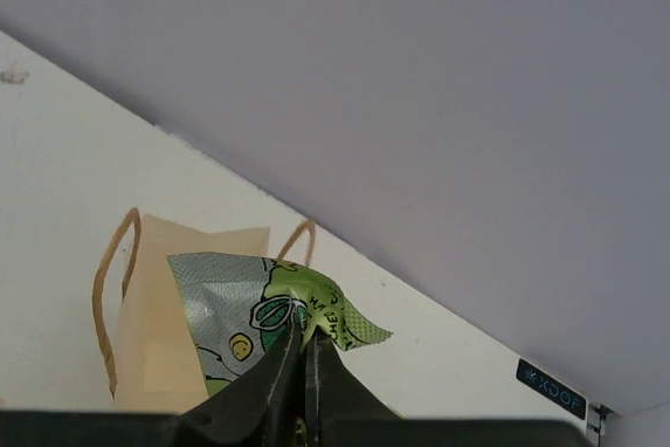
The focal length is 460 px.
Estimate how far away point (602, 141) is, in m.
0.381
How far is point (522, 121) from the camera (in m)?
0.397
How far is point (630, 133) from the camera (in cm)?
36.8
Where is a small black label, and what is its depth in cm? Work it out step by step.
Position in the image: (530, 376)
Edge pixels: (518, 368), (586, 410)
Size in the image = sqrt((586 - 518)^2 + (410 - 368)^2) = 80 px
Actual size ≈ 11.0 cm
Depth = focal length * actual size / size in the image = 460 * 11.0 / 80 = 63.2 cm
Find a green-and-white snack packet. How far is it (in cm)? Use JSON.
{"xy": [242, 300], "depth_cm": 15.2}
